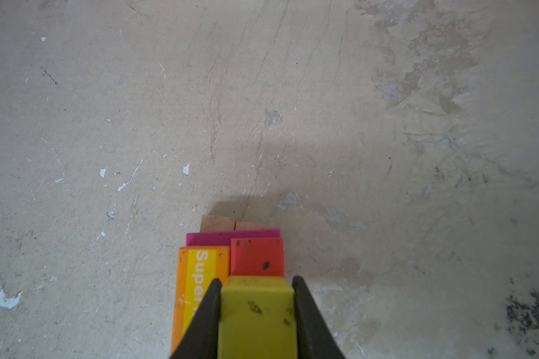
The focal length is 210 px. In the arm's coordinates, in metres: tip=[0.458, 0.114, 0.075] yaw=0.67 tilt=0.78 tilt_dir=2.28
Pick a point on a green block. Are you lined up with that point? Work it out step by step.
Green block: pixel (257, 319)
Going straight down, the gripper lands at: (250, 291)
Error right in the image ≈ 0.002 m
Error up in the image ≈ -0.007 m
Image right, in the arm's axes = (cos(yaw), sin(yaw)) = (cos(0.67), sin(0.67)) = (0.784, 0.621)
Image up, in the arm's axes = (-sin(yaw), cos(yaw)) = (-0.621, 0.784)
Move = error right · image right + error up · image up = 0.002 · (0.784, 0.621) + (-0.007) · (-0.621, 0.784) = (0.006, -0.004) m
Goal = tip + move = (0.458, 0.114) + (0.006, -0.004) = (0.464, 0.110) m
Distance to move = √(0.006² + (-0.004)²) = 0.007 m
Lined up (within 0.02 m)? 0.007 < 0.02, so yes
